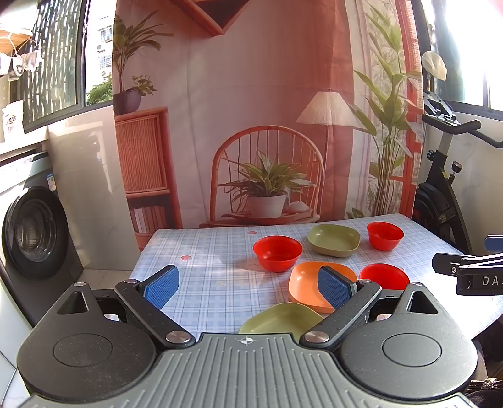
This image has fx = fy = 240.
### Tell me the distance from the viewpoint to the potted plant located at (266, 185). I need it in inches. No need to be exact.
31

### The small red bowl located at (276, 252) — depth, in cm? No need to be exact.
57

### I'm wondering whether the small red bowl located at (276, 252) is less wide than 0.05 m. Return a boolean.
False

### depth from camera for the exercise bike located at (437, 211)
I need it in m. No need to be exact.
0.79

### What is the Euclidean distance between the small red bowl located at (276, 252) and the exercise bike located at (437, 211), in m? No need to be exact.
0.80

